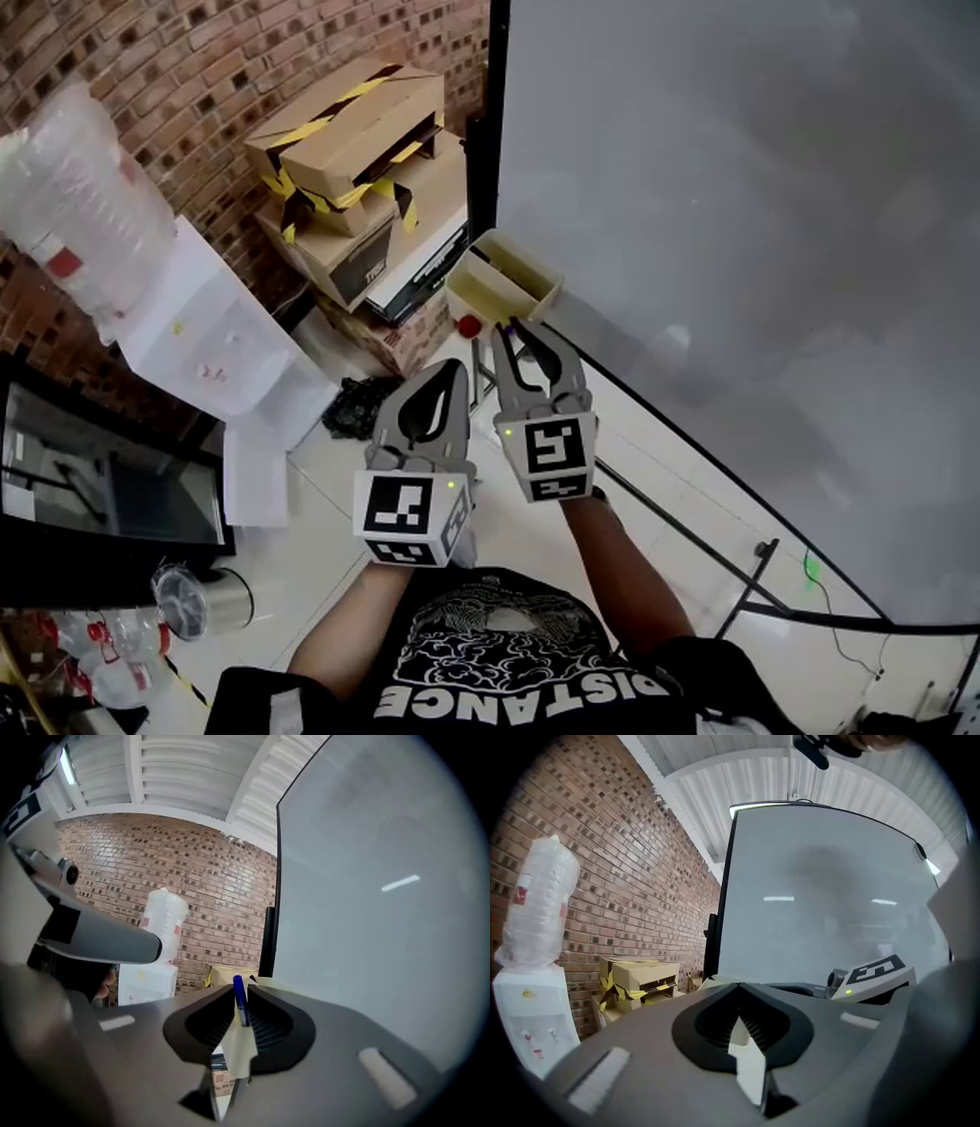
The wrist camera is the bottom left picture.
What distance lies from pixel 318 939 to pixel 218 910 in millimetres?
1014

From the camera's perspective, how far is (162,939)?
23.41 inches

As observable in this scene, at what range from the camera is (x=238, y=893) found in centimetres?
119.7

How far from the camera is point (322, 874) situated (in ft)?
0.52

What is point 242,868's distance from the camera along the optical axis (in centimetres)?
126.7

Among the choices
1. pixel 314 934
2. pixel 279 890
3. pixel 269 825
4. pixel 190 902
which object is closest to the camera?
pixel 314 934

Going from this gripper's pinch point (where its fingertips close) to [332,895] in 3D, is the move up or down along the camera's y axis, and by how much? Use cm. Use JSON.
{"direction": "up", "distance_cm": 10.2}

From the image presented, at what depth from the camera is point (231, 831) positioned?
1.28 metres

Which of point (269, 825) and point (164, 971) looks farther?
point (269, 825)

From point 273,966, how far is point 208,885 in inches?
41.69

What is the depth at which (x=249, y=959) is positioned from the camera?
113.1 cm

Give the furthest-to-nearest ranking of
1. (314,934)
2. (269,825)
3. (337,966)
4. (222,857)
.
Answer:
(269,825) > (222,857) > (314,934) > (337,966)

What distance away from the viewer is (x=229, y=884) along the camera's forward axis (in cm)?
116.6

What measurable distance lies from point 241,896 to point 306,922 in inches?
42.63

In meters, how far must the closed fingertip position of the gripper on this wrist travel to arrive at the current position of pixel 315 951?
0.12

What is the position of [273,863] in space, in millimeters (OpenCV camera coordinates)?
(418, -932, 1503)

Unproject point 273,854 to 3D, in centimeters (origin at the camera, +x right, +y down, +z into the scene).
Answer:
(42.6, -111.4, 153.5)

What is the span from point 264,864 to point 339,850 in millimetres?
1489

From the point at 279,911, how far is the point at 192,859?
1.19 metres

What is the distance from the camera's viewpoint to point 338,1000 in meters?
0.10

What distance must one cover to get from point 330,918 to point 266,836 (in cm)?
217.4

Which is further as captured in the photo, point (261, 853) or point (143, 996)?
point (261, 853)

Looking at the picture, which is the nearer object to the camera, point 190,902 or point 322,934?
point 322,934

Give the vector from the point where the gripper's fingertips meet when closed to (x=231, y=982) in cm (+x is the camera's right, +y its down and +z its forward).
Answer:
(-6.2, 21.6, 44.9)

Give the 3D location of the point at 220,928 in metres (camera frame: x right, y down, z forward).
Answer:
(-0.227, 0.000, 1.060)

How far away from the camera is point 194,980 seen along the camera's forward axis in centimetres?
89.7

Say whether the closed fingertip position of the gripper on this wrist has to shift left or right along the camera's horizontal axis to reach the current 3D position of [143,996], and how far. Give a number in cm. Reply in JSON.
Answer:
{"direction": "left", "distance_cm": 51.4}
